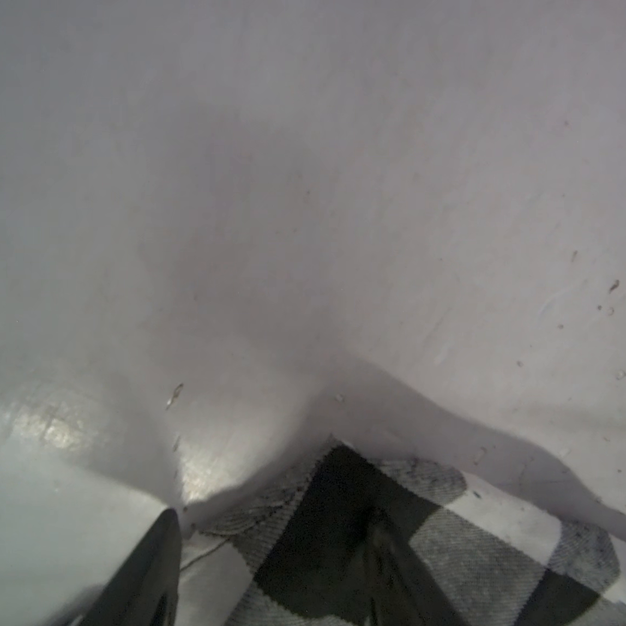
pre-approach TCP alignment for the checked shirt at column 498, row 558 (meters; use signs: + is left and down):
[-0.070, 0.025]
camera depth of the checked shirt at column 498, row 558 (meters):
0.114
